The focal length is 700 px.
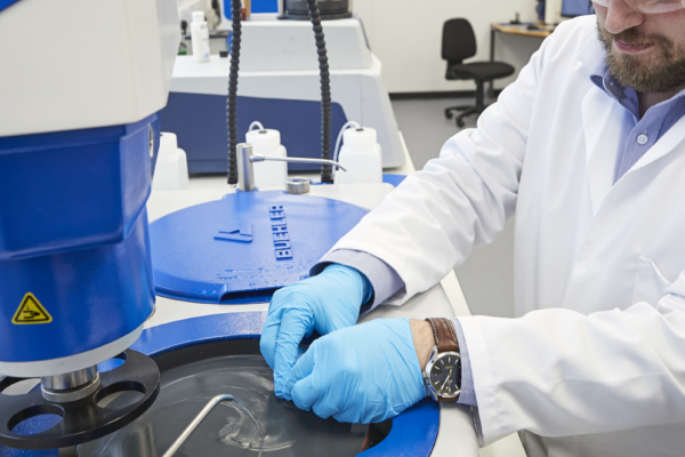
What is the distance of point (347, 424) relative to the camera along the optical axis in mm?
740

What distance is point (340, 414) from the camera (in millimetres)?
716

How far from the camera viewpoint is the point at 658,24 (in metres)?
0.90

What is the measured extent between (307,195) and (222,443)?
1.90 feet

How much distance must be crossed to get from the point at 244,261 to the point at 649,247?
0.55 meters

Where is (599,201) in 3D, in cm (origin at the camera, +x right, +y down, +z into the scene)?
(38, -4, 100)

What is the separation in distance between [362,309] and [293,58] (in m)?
0.99

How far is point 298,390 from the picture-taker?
28.4 inches

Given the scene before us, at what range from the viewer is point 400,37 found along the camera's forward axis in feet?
21.4

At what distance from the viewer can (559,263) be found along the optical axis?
3.60ft

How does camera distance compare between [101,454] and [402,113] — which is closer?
[101,454]

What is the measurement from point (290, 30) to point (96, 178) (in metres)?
1.32

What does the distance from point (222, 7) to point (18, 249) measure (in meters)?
4.03

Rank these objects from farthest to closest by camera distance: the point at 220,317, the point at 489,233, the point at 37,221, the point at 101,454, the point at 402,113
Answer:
the point at 402,113, the point at 489,233, the point at 220,317, the point at 101,454, the point at 37,221

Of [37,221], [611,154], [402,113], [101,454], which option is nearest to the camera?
[37,221]

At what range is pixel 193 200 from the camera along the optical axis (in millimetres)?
1202

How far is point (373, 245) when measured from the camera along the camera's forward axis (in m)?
0.92

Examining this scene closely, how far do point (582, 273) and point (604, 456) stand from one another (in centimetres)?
26

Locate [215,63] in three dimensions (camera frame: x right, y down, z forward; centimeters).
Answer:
(-33, -43, 183)

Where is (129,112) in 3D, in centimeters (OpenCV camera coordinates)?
(-14, -8, 46)

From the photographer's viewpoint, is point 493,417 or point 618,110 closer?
point 493,417

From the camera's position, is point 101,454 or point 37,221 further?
point 101,454

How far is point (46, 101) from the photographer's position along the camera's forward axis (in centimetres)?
44
